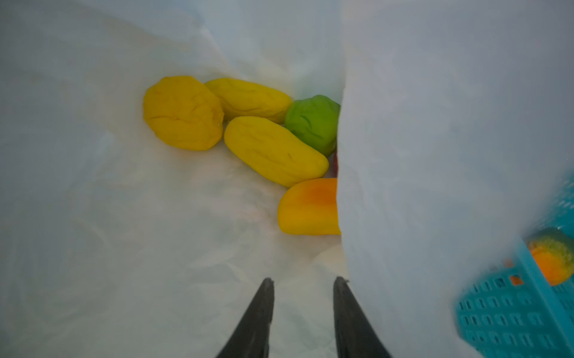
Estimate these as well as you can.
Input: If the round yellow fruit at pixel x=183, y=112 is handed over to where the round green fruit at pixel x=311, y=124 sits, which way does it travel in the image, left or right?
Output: right
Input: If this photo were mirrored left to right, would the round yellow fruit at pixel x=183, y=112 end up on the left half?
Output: no
